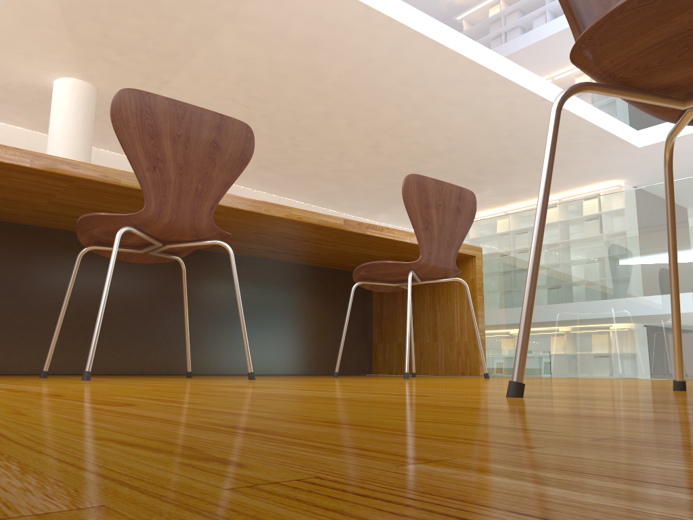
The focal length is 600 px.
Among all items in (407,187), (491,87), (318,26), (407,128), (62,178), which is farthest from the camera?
(407,128)

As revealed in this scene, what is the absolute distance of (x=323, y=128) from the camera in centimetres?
745

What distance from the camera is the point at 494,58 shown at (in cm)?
600

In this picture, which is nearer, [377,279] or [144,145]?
[144,145]

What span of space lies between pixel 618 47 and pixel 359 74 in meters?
5.80

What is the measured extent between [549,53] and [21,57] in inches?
280

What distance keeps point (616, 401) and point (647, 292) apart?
206cm

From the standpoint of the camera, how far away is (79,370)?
2319mm

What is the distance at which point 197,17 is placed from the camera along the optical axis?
17.5 ft

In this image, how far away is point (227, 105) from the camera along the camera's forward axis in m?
6.90

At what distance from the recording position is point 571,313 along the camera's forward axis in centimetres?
258

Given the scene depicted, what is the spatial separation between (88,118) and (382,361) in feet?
15.4

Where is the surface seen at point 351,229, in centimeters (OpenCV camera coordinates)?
(2, -12, 234)

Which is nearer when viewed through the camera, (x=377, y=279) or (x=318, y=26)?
(x=377, y=279)

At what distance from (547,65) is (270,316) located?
26.7 ft

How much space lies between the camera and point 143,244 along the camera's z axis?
5.29ft

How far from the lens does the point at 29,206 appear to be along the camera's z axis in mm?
2011

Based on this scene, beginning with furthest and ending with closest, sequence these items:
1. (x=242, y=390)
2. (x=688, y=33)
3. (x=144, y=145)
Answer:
(x=144, y=145) → (x=242, y=390) → (x=688, y=33)

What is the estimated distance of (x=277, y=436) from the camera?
242 millimetres

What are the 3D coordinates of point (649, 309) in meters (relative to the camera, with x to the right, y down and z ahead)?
(1.19, 0.19, 2.36)

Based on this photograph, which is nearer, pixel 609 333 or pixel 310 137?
pixel 609 333

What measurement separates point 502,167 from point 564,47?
88.9 inches

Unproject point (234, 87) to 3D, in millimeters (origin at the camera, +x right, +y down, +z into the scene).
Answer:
(-1215, -1868, 6508)
